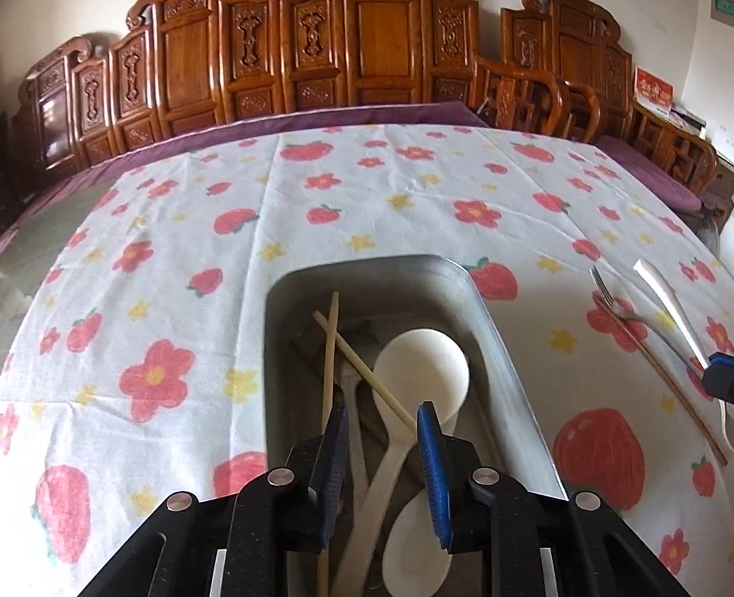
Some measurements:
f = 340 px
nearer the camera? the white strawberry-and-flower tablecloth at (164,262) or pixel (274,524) The closer one is pixel (274,524).
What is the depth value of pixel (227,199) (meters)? Pixel (227,199) sits about 0.383m away.
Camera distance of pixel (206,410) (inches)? Approximately 7.7in.
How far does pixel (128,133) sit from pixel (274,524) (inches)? Estimated: 58.2in.
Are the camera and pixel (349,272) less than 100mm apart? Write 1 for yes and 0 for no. 0
